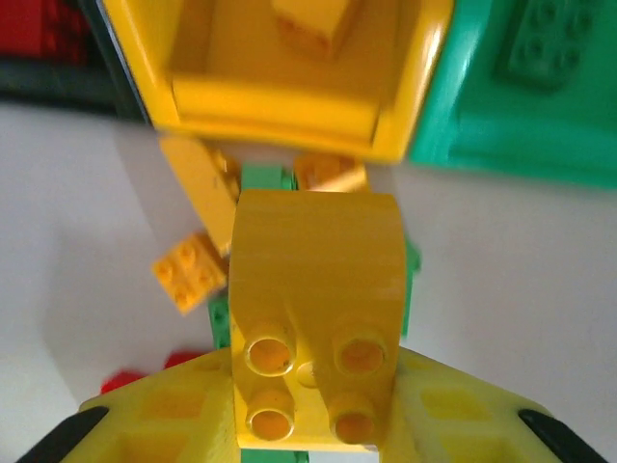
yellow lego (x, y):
(316, 309)
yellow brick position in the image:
(313, 24)
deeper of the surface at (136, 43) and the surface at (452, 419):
The surface at (136, 43).
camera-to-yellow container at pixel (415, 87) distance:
5.6 inches.
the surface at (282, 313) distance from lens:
2.8 inches.
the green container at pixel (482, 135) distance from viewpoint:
6.1 inches.
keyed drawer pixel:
No keyed drawer in this image.
